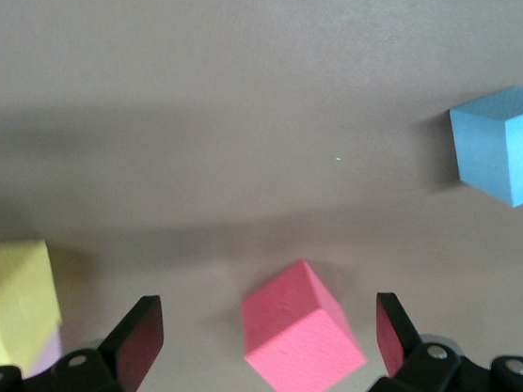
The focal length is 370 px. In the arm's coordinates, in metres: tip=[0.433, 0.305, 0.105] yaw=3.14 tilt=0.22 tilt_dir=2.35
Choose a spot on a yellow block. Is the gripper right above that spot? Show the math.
Yellow block: at (24, 307)
Where the gripper would land: (254, 210)
Gap right in the picture ≈ -0.143 m
Gap up in the picture ≈ -0.036 m
Picture right, in the arm's axes = (cos(yaw), sin(yaw)) = (cos(3.14), sin(3.14)) = (-1.000, 0.002)
Picture up, in the arm's axes = (-sin(yaw), cos(yaw)) = (-0.002, -1.000)
Move = gap right * picture right + gap up * picture up = -0.143 * (-1.000, 0.002) + (-0.036) * (-0.002, -1.000) = (0.143, 0.036) m
New position = tip + move = (0.433, 0.305) + (0.143, 0.036) = (0.576, 0.341) m
Length of the move = sqrt(0.143^2 + 0.036^2) = 0.147 m
Lined up (within 0.02 m)? 0.147 >= 0.02, so no
